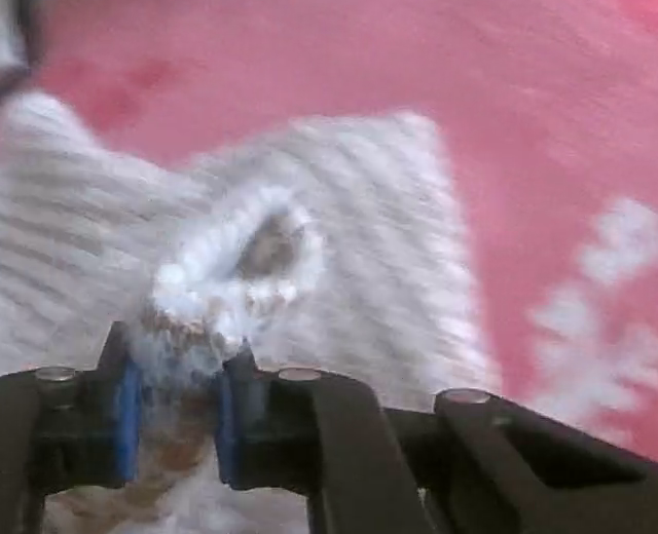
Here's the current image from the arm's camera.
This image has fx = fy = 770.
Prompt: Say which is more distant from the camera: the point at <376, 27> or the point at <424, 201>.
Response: point at <376, 27>

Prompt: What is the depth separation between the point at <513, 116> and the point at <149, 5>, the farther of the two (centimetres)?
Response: 19.2

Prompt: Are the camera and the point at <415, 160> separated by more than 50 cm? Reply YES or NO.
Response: NO

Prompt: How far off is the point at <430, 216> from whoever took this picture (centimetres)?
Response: 26.0

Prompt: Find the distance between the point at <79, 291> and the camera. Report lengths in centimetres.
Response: 30.9

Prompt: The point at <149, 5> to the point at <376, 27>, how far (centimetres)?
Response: 19.7

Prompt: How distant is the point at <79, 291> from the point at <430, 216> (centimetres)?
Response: 14.8

